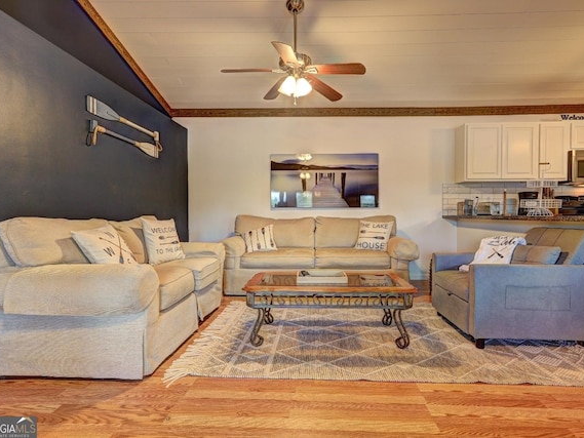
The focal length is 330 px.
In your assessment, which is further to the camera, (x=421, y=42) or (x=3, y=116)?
(x=421, y=42)

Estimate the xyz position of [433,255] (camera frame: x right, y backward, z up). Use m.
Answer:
(1.36, -3.16, -0.35)

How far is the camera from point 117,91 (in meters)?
3.22

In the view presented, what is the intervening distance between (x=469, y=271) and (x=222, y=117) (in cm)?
386

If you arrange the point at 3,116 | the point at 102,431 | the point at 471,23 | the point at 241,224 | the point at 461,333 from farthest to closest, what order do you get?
1. the point at 241,224
2. the point at 471,23
3. the point at 461,333
4. the point at 3,116
5. the point at 102,431

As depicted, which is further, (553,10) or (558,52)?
(558,52)

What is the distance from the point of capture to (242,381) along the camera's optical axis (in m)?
1.91

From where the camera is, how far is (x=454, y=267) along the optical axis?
303cm

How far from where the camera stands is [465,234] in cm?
428

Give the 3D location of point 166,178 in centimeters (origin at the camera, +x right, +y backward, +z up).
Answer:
(-157, -425, 50)

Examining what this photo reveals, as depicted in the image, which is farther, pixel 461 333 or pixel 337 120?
pixel 337 120

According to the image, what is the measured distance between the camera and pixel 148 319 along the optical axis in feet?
6.34

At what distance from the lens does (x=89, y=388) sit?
6.09 ft

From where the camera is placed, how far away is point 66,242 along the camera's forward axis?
2.16 metres

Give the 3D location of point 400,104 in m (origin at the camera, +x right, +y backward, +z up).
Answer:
(1.50, -4.56, 1.58)

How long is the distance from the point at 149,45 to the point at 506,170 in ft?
14.6

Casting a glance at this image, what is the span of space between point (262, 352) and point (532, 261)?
2065 millimetres

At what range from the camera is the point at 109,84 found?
3096 mm

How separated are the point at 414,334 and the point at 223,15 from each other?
3191 mm

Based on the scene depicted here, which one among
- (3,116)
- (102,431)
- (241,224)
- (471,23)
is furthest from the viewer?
(241,224)

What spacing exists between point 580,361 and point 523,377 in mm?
544

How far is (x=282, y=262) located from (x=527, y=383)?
2465 millimetres

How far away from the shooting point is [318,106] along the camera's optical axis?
4.67 m
